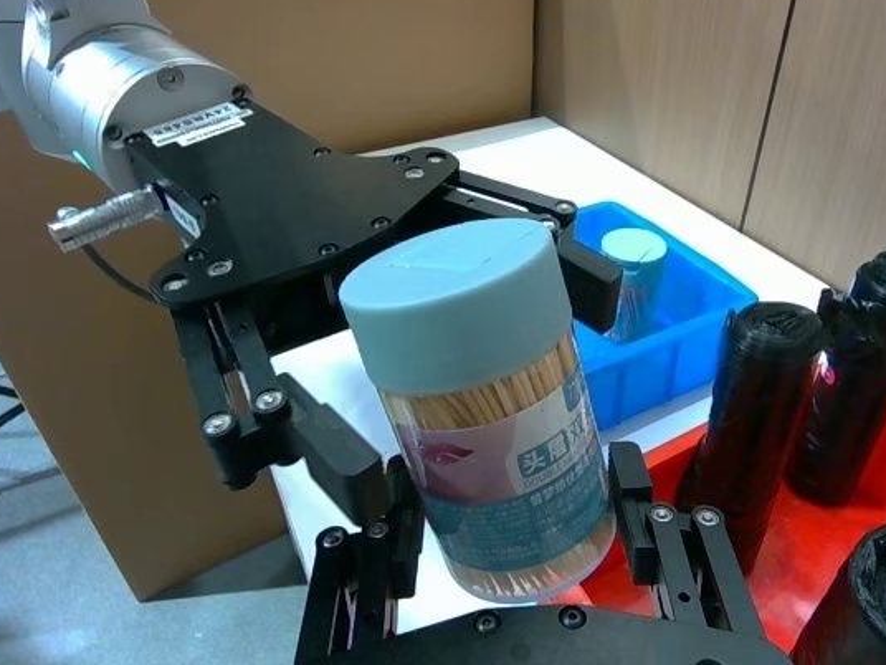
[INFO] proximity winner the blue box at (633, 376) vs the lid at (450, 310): lid
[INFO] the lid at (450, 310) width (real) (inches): 1.7
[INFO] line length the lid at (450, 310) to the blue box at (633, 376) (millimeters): 329
